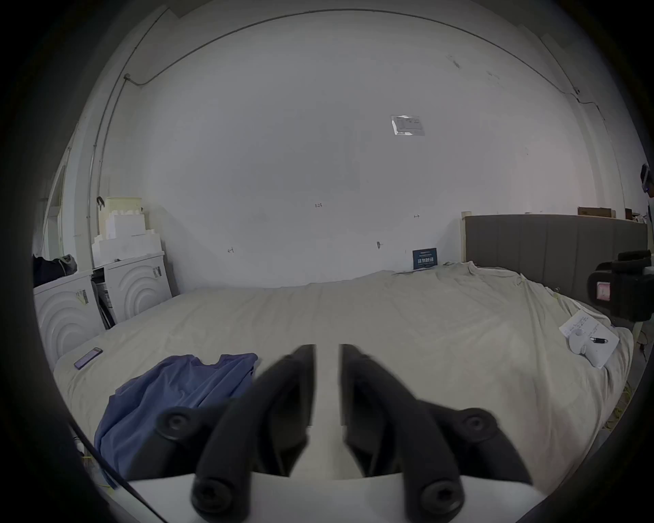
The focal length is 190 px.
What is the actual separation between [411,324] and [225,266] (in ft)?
4.002

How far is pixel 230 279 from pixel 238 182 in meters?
0.676

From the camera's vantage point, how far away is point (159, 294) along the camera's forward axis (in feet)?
3.422

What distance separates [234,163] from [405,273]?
51.74 inches

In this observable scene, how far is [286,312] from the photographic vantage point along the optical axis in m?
0.735

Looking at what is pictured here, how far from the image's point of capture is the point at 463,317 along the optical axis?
1.573 ft

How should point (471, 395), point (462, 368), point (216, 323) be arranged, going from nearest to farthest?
point (471, 395), point (462, 368), point (216, 323)

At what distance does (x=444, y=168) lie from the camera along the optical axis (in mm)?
1048

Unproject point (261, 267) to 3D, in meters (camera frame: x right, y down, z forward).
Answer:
(-0.440, 0.037, 1.231)

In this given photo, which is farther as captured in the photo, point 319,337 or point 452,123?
point 452,123

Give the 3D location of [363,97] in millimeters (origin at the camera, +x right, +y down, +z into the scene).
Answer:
(242, -1118, 986)

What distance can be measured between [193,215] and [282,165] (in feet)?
2.522

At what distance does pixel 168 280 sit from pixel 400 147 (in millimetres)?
2019

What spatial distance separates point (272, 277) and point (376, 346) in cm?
92.9

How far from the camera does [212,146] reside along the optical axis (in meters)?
1.095

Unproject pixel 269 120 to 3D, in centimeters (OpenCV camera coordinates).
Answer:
(-39.3, -97.1, 104.8)

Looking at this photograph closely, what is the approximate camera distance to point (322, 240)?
1180 mm

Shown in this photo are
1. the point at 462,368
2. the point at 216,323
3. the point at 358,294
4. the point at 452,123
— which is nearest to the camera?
the point at 462,368

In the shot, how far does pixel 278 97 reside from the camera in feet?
3.310

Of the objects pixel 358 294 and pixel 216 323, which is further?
pixel 358 294

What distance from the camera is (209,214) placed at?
1188mm

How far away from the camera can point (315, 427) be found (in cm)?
24.6

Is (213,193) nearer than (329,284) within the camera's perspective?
No
